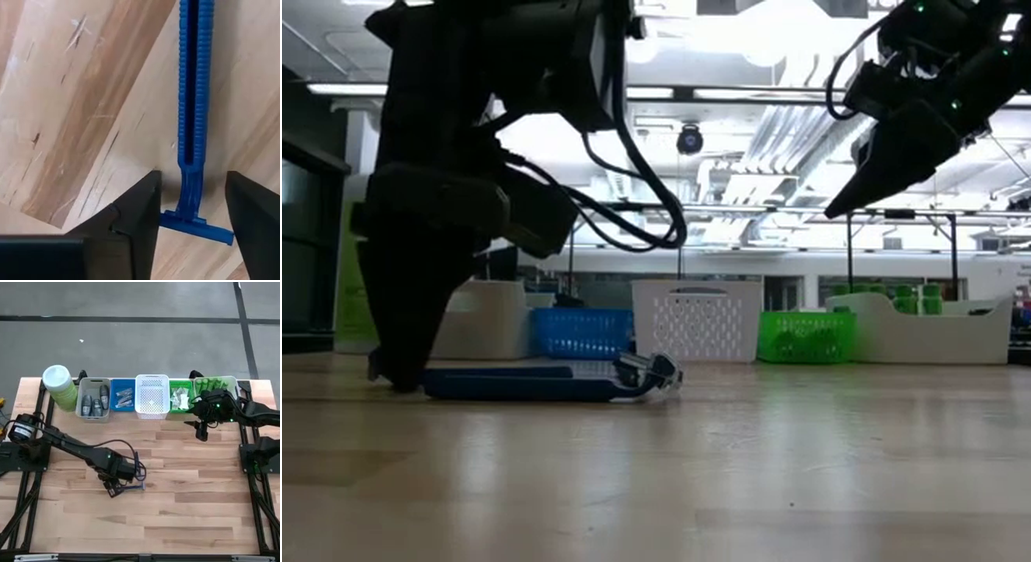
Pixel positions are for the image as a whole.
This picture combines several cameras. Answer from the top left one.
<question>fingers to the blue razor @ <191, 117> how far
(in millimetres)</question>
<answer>Something like 36 millimetres.</answer>
